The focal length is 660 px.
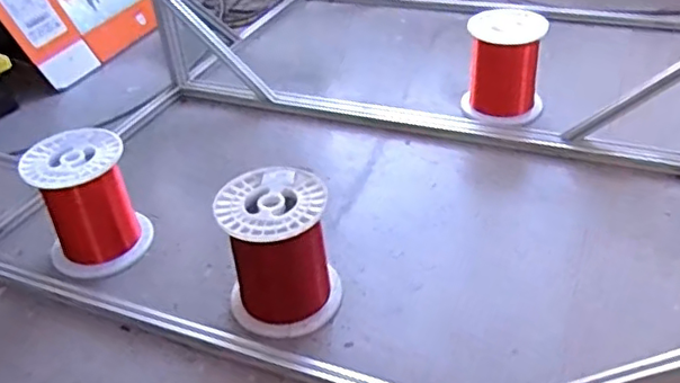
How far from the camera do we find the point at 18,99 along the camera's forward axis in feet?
6.259

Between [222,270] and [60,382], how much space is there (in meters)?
0.353

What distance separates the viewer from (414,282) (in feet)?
4.171

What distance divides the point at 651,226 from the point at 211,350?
0.903m

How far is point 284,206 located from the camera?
3.718 ft

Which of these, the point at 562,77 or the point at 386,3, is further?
the point at 386,3

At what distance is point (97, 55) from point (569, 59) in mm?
1454

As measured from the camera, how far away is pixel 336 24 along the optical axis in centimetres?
230.3

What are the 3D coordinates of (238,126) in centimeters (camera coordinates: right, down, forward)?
(-27.5, -17.5, 179.2)

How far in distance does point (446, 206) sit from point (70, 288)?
79.8 centimetres

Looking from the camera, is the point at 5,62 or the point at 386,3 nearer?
the point at 5,62

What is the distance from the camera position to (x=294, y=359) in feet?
3.810

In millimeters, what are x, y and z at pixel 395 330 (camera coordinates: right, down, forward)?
(100, 249, 1188)

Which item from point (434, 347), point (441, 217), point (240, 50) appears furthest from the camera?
point (240, 50)

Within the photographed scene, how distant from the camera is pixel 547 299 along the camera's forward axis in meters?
1.226

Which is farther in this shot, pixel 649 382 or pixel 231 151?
pixel 231 151

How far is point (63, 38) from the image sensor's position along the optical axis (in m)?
2.048

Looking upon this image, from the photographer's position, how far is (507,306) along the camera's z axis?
121.8 centimetres

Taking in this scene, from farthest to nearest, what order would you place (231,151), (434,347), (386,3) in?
(386,3)
(231,151)
(434,347)

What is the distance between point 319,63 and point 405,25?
0.385 meters

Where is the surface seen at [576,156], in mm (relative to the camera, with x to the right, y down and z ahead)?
(550, -82, 1540)

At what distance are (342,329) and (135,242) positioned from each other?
49.2cm

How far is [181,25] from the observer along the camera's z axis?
1.903 metres
